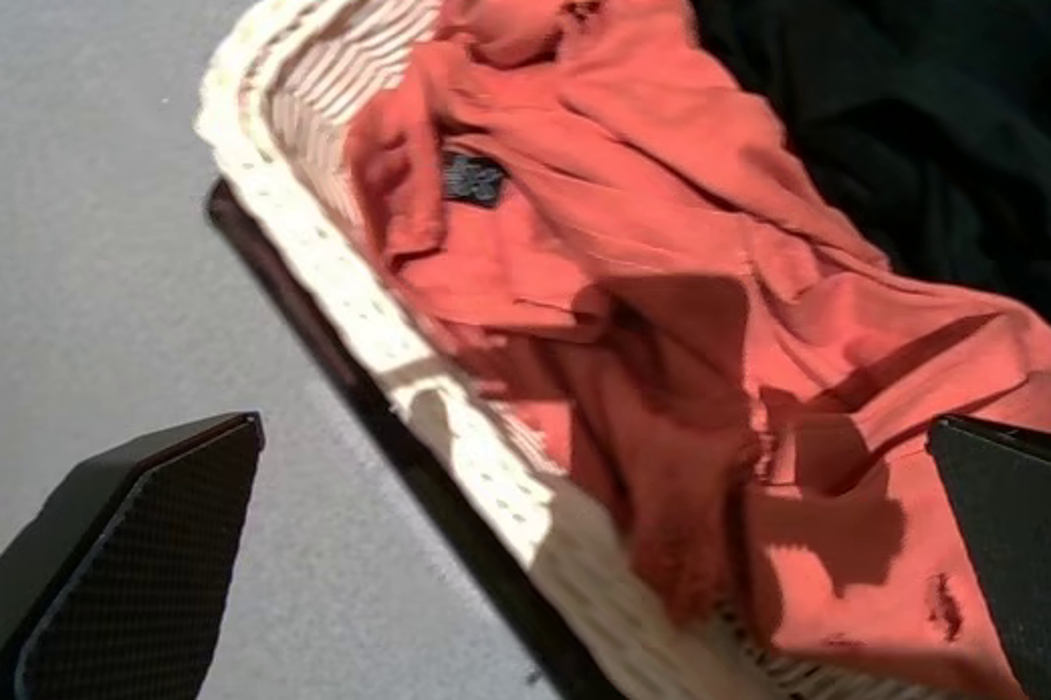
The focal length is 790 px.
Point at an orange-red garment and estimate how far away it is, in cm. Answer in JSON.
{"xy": [725, 366], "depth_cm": 21.9}
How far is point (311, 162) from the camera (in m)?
0.24
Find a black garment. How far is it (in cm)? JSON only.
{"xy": [945, 33], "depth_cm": 20.1}
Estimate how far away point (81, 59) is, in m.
0.71
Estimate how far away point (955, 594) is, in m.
0.18
